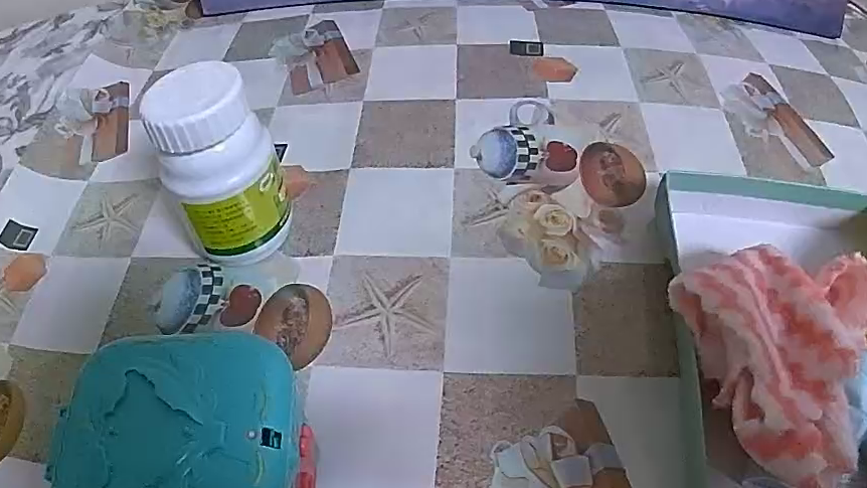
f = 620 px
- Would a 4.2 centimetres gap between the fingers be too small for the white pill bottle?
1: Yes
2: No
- 1: Yes
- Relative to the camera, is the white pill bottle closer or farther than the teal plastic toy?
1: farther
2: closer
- 1: farther
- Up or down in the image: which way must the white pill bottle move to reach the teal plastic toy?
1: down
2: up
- 1: down
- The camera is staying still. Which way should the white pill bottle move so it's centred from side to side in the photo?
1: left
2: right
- 2: right
